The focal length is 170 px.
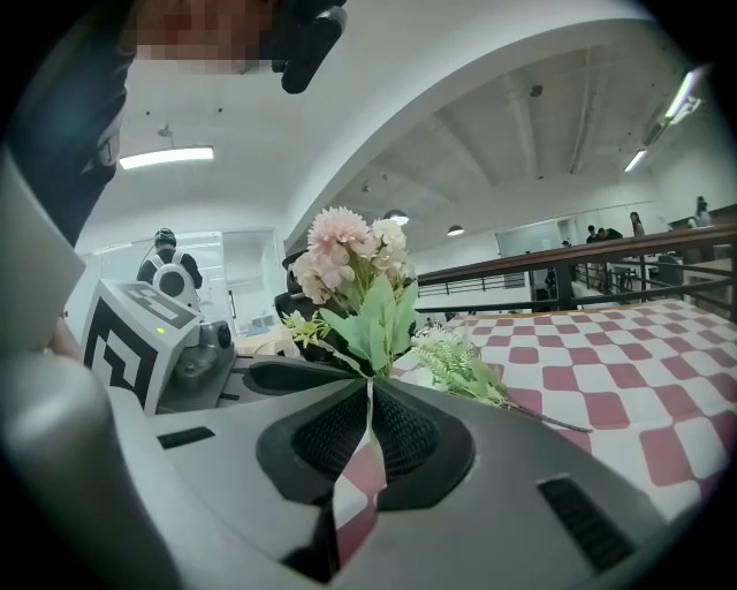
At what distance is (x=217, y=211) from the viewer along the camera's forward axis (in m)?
2.199

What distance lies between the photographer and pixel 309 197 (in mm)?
2018

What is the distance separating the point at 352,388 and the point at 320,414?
2.7 cm

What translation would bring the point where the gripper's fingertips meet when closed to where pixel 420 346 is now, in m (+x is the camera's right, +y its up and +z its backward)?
(0.102, -0.044, -0.199)

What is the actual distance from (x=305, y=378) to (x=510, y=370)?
38.4 centimetres

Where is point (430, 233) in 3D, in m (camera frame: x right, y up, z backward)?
(2.256, 2.225, -6.092)

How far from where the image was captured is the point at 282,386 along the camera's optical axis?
0.140 meters

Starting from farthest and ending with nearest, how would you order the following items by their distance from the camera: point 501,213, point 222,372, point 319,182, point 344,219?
point 501,213 → point 319,182 → point 344,219 → point 222,372

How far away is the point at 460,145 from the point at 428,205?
2.396m

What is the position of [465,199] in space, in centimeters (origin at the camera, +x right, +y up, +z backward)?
(313.0, 303.0, -484.7)

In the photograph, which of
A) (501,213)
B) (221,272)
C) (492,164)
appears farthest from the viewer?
(501,213)

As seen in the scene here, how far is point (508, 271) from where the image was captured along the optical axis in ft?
2.265

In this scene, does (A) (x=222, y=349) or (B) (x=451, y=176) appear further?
(B) (x=451, y=176)

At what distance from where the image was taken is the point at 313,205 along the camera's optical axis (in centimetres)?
200.6

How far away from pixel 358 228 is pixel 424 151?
399.3cm

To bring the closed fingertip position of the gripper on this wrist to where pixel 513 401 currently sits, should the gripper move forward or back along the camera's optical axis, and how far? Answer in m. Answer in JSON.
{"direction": "forward", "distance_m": 0.094}

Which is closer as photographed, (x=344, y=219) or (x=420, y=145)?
(x=344, y=219)

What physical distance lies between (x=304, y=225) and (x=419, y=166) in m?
2.827

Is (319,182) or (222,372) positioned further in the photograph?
(319,182)

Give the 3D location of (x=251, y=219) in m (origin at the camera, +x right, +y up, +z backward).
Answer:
(-2.030, 1.274, -2.550)

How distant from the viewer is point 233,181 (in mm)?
2279

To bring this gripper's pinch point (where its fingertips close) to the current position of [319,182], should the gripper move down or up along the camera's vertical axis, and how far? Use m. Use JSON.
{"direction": "up", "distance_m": 1.336}

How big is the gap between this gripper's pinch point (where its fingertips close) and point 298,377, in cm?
7.5

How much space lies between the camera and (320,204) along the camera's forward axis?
2020mm

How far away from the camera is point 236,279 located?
107.86 inches

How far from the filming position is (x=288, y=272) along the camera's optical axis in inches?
25.48

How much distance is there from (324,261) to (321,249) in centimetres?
1.1
